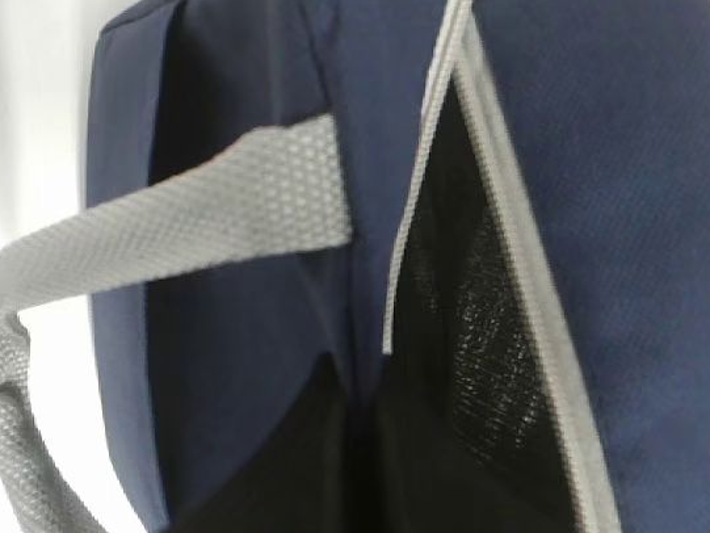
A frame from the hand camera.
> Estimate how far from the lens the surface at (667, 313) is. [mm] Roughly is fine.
124
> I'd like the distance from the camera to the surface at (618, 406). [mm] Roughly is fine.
127
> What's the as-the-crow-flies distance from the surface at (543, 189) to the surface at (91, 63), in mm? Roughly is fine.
242
